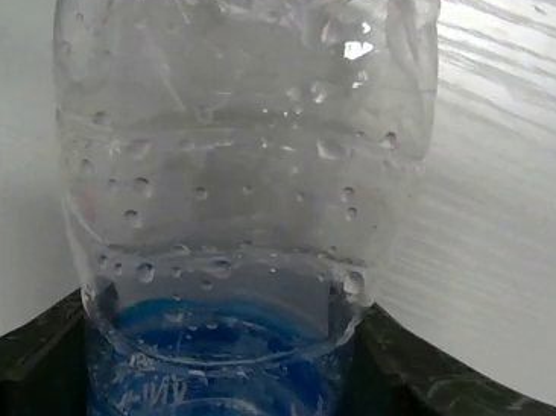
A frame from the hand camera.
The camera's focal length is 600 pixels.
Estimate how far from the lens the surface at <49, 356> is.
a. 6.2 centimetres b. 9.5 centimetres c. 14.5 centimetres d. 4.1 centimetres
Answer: b
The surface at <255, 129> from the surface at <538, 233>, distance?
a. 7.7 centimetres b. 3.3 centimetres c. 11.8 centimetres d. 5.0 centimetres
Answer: a
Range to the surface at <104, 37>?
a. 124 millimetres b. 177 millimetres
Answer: a
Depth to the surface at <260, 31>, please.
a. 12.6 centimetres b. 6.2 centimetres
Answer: a
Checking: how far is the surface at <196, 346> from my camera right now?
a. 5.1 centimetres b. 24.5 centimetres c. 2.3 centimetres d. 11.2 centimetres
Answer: d
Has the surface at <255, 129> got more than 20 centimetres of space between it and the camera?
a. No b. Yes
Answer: a
